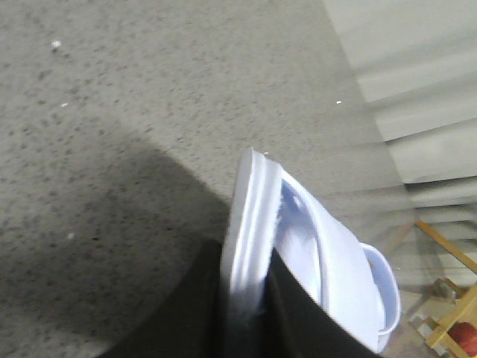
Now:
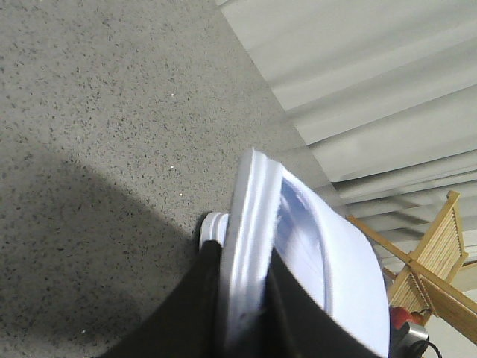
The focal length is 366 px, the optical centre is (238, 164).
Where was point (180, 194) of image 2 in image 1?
hidden
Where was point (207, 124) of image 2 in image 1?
[301, 109]
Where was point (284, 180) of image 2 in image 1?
moved
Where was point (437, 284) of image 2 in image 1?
out of view
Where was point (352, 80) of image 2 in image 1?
[450, 73]
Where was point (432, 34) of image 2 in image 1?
out of view
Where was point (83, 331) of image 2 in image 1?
hidden
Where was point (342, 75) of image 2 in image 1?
[440, 67]
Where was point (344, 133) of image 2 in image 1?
[428, 132]
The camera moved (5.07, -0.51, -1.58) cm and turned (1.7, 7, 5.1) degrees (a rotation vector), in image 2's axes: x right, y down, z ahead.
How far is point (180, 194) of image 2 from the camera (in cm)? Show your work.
In image 1: hidden, so can't triangulate
Depth by eye ≈ 34.9 cm
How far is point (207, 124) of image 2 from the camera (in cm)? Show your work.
In image 1: (301, 109)
Lens distortion: small
With the camera's turn undone = (301, 109) rotated by (-1.7, -7, -5.1) degrees = (251, 117)
Disparity in x = 251 - 207 = 44 px
Pixels from centre = 251 - 238 = 13 px
Depth = (focal length * move right - pixels from centre * move ahead) / disparity = (366 * 5.07 - 13 * (-1.58)) / 44 = (1855.62 - (-20.54)) / 44 = 1876.16 / 44 = 42.6 cm
